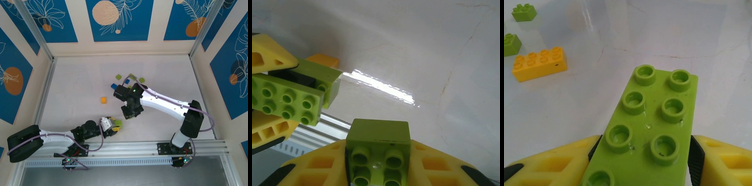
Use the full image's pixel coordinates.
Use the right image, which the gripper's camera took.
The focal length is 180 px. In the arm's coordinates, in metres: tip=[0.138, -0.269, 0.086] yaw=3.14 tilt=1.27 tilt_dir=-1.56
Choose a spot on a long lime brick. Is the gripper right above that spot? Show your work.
Long lime brick: pixel (650, 123)
Where the gripper would land: (646, 144)
Error right in the picture ≈ 0.003 m
Error up in the picture ≈ -0.008 m (as if seen from straight overhead; perspective puts the point's pixel above the landing spot)
Picture right, in the arm's axes = (cos(yaw), sin(yaw)) = (cos(3.14), sin(3.14)) = (-1.000, 0.002)
Picture up, in the arm's axes = (-sin(yaw), cos(yaw)) = (-0.002, -1.000)
Move = error right × picture right + error up × picture up = 0.003 × (-1.000, 0.002) + (-0.008) × (-0.002, -1.000) = (-0.003, 0.008) m
Target = tip + move = (0.138, -0.269) + (-0.003, 0.008) = (0.135, -0.261) m
Distance to move = √((-0.003)² + 0.008²) = 0.009 m
Lined up (within 0.02 m)? 0.009 < 0.02, so yes
